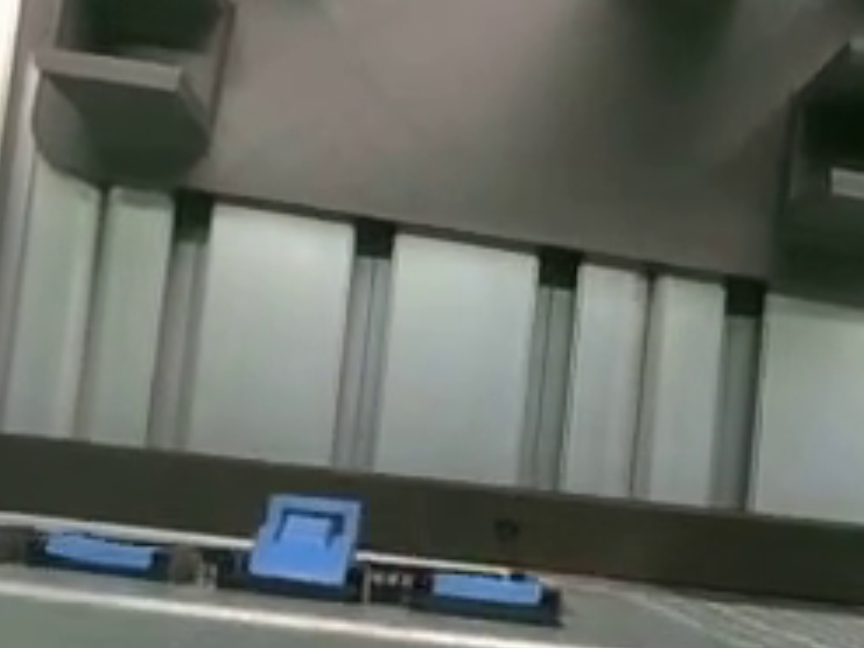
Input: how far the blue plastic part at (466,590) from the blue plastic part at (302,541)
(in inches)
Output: 0.9
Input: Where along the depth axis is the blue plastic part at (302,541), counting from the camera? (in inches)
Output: 6.1
